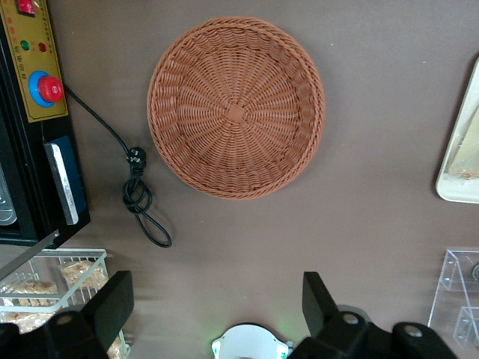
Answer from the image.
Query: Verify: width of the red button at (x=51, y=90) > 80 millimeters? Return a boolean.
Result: false
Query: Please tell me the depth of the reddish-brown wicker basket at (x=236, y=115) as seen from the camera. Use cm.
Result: around 51.1 centimeters
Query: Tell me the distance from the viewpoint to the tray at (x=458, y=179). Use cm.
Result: around 52.1 centimeters
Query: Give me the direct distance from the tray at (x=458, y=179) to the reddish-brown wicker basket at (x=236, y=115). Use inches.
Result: around 16.4 inches
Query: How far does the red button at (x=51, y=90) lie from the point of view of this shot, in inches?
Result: around 18.4 inches
